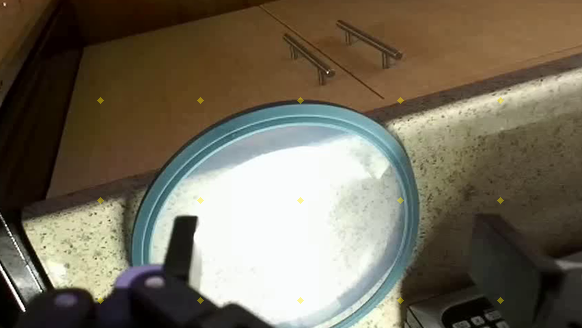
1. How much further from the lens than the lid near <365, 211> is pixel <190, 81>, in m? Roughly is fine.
0.30
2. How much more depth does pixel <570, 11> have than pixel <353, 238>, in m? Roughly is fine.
0.22
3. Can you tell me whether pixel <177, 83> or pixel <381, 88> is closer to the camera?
pixel <381, 88>
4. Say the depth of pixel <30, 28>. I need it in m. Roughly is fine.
0.74
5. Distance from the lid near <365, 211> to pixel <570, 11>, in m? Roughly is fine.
0.46
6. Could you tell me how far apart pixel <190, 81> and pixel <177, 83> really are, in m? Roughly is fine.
0.02
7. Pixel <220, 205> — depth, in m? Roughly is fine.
0.47
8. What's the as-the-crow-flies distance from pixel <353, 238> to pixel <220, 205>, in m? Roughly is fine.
0.15
